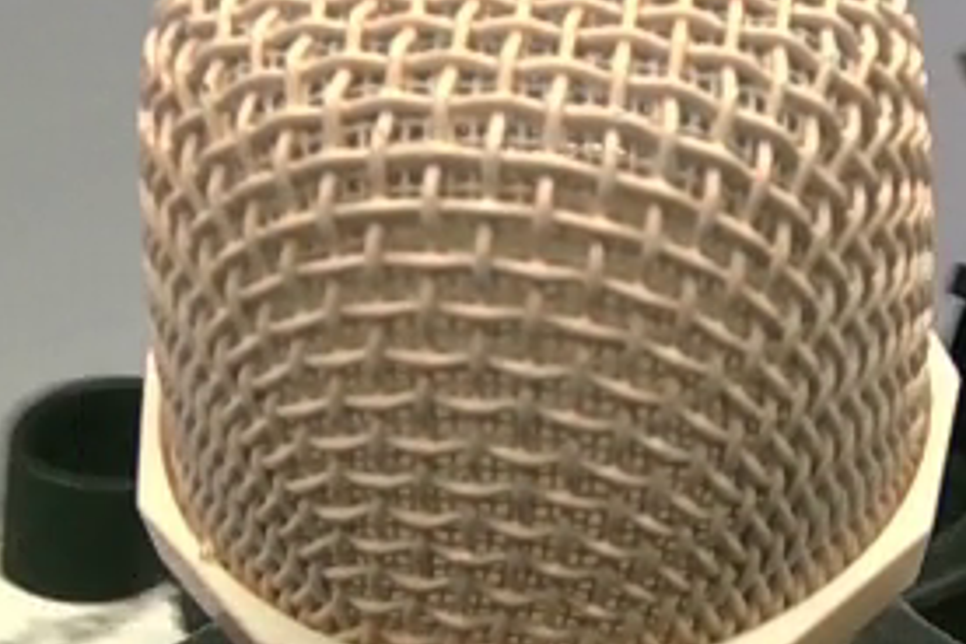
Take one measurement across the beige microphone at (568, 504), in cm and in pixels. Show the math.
Real size ≈ 4.7 cm
Endpoints: (141, 504), (932, 504)
Apparent size = 932 − 141 = 791 px
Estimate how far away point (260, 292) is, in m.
0.065
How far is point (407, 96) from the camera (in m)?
0.061
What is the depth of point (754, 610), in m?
0.074
